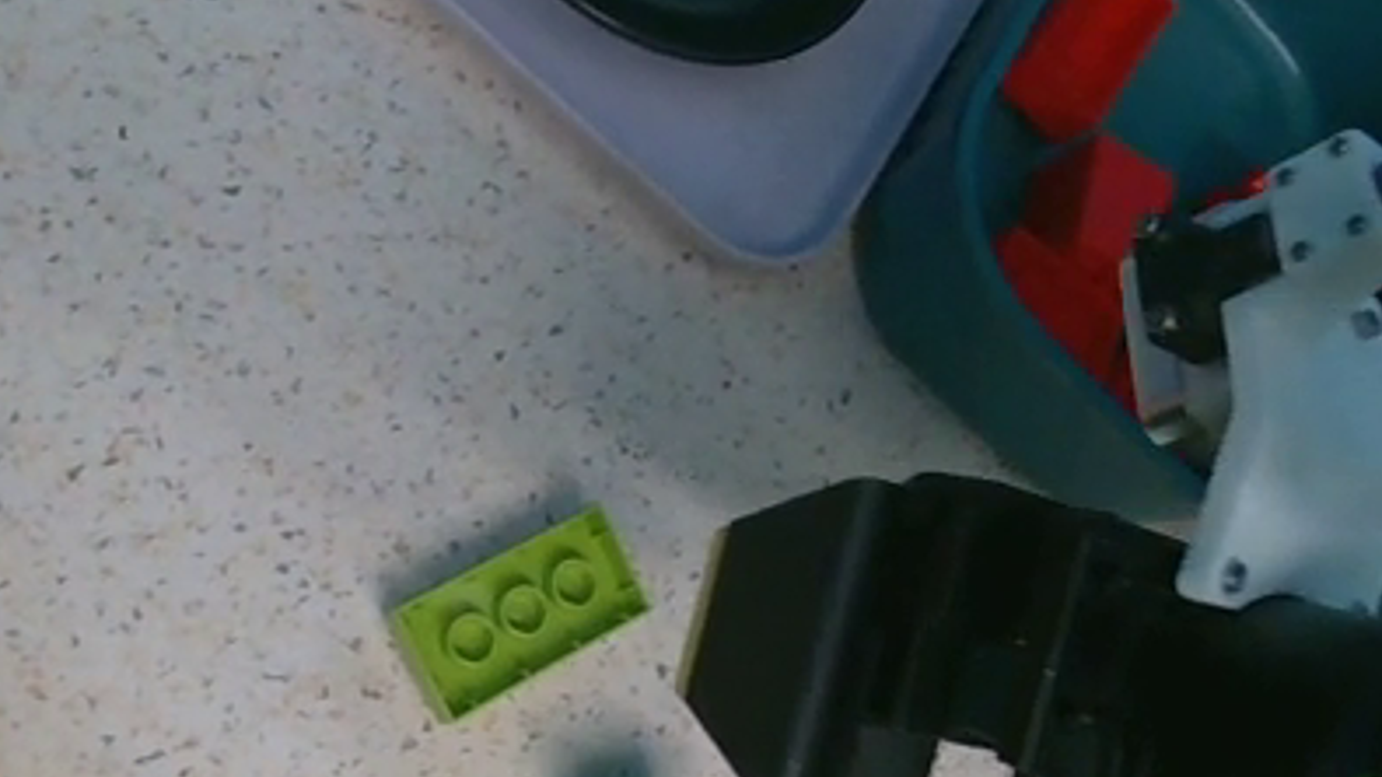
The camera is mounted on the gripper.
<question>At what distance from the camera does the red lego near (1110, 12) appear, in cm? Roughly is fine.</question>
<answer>approx. 44 centimetres</answer>
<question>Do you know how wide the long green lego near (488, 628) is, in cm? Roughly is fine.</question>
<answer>approx. 3 centimetres</answer>
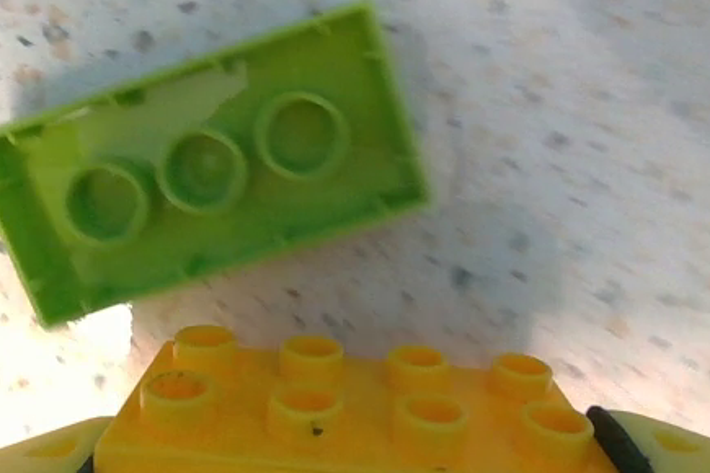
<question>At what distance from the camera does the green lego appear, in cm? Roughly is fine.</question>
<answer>approx. 10 centimetres</answer>
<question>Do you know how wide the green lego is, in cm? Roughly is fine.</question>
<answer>approx. 3 centimetres</answer>
